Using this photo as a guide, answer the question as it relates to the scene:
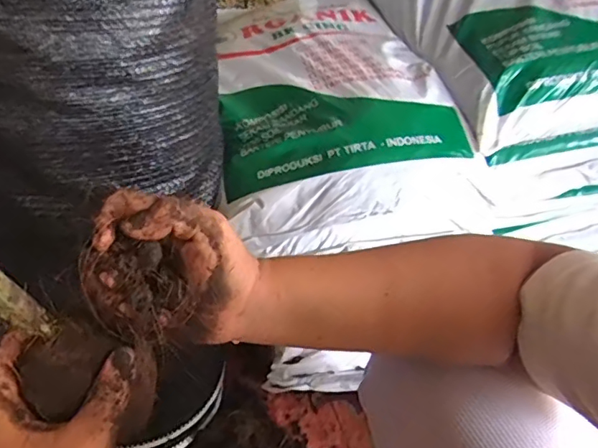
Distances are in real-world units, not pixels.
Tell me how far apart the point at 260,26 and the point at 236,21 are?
0.181 ft

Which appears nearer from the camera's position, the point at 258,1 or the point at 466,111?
the point at 466,111

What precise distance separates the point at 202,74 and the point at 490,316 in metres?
0.34

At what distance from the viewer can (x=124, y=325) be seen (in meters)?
0.32

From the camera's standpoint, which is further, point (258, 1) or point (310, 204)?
point (258, 1)

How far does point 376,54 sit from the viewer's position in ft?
2.21

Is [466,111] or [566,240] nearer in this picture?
[466,111]

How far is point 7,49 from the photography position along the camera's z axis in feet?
1.33

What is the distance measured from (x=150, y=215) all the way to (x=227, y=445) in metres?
0.56

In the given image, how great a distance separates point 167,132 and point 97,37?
4.30 inches

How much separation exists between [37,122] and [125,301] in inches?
8.44

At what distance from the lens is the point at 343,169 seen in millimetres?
578

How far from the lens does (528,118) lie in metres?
0.63

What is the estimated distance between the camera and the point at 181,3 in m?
0.46

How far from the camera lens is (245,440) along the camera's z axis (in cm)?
77.3

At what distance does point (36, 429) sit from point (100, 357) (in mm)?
50

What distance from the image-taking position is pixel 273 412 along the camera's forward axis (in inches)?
34.10

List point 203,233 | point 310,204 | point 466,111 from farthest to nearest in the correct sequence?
point 466,111, point 310,204, point 203,233

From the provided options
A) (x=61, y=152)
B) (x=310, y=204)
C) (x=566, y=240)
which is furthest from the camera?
(x=566, y=240)

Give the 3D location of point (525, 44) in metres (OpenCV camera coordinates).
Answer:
(0.268, -0.212, 0.634)

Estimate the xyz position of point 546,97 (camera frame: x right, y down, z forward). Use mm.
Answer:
(288, -148, 628)

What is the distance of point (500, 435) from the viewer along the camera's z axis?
1.323 ft

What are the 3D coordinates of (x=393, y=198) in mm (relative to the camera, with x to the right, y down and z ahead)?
(101, -28, 580)
